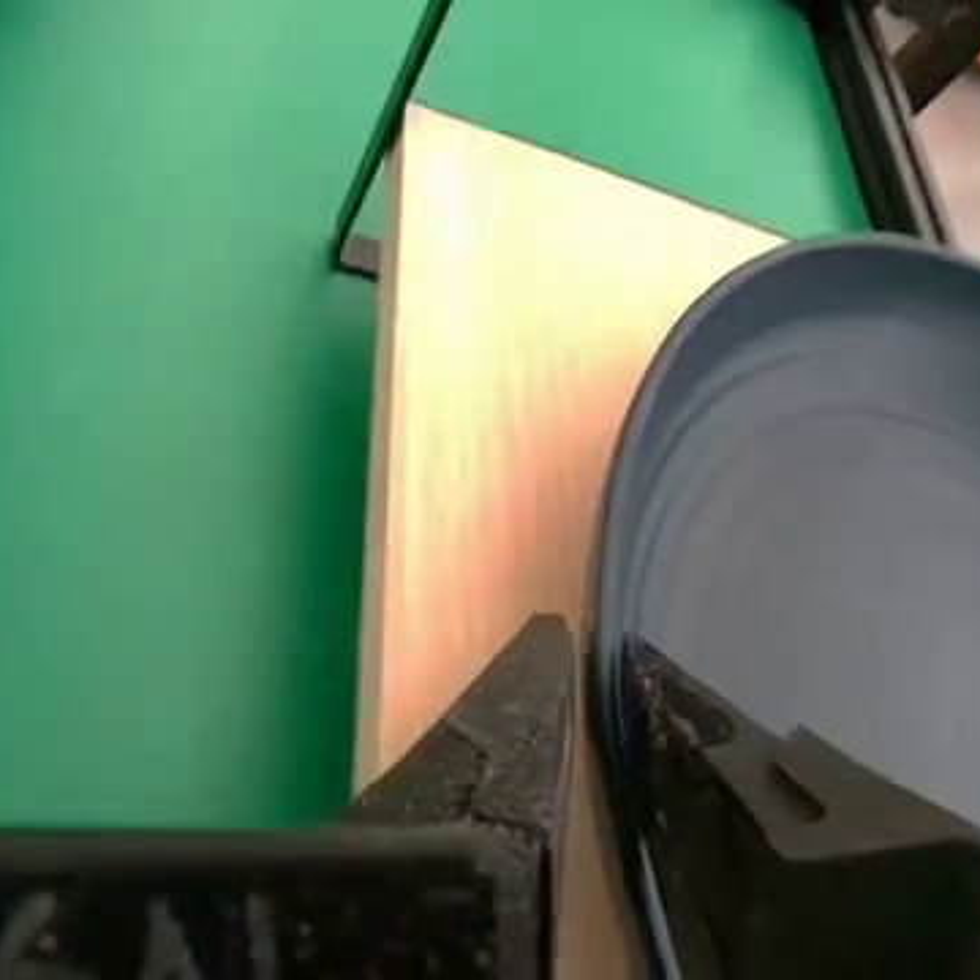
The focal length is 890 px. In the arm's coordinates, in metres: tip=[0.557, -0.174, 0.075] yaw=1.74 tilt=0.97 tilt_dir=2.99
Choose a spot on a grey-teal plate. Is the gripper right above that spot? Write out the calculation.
Grey-teal plate: pixel (956, 548)
Spot straight below the gripper: (402, 764)
Gap right in the image ≈ 0.091 m
Gap up in the image ≈ 0.037 m
Image right, in the arm's axes = (cos(yaw), sin(yaw)) = (cos(1.74), sin(1.74)) = (-0.168, 0.986)
Image up, in the arm's axes = (-sin(yaw), cos(yaw)) = (-0.986, -0.168)
Move = gap right × image right + gap up × image up = 0.091 × (-0.168, 0.986) + 0.037 × (-0.986, -0.168) = (-0.052, 0.084) m
Goal = tip + move = (0.557, -0.174) + (-0.052, 0.084) = (0.505, -0.090) m
Length of the move = √((-0.052)² + 0.084²) = 0.099 m
Lined up (within 0.02 m)? 0.099 ≥ 0.02, so no
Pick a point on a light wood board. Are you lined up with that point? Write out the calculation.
Light wood board: pixel (480, 409)
Spot straight below the gripper: (402, 764)
Gap right in the image ≈ -0.005 m (measured in the arm's xy plane; from this camera angle, the point appears right of the landing spot)
Gap up in the image ≈ 0.048 m
Image right, in the arm's axes = (cos(yaw), sin(yaw)) = (cos(1.74), sin(1.74)) = (-0.168, 0.986)
Image up, in the arm's axes = (-sin(yaw), cos(yaw)) = (-0.986, -0.168)
Move = gap right × image right + gap up × image up = -0.005 × (-0.168, 0.986) + 0.048 × (-0.986, -0.168) = (-0.046, -0.013) m
Goal = tip + move = (0.557, -0.174) + (-0.046, -0.013) = (0.511, -0.187) m
Length of the move = √((-0.046)² + (-0.013)²) = 0.048 m
Lined up (within 0.02 m)? 0.048 ≥ 0.02, so no
